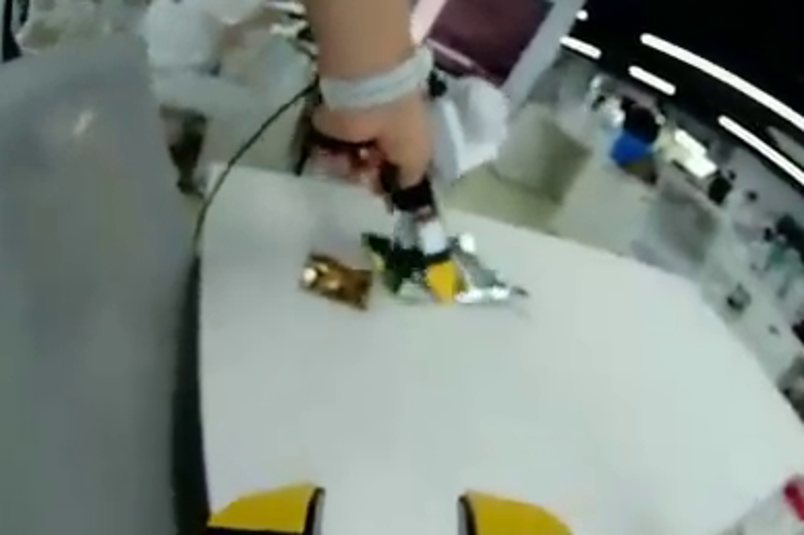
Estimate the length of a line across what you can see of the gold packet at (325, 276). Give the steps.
Real span ≈ 6.3 cm
Endpoints: (302, 268), (369, 291)
Span in the image = √((369 - 302)² + (291 - 268)²) = 71 px
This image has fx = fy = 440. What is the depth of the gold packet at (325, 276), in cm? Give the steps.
Distance = focal length × real span / span in the image = 440 × 6.3 / 71 = 39.0 cm
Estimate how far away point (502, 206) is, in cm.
313.0
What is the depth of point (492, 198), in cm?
319.3
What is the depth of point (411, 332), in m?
0.378
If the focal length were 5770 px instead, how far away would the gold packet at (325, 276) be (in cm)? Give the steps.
Distance = focal length × real span / span in the image = 5770 × 6.3 / 71 = 512.0 cm
